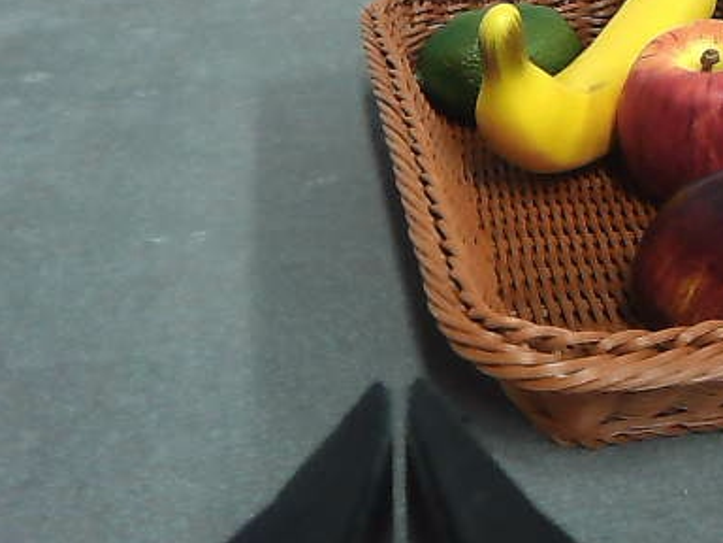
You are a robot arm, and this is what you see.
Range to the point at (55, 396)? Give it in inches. 11.8 in, roughly.
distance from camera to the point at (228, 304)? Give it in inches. It's about 13.2 in away.
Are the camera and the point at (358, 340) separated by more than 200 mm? Yes.
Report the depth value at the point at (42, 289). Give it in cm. It's 34.7 cm away.
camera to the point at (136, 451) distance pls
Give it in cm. Depth: 27.9 cm.
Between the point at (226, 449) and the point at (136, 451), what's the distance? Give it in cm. Somewhere around 2.9 cm.
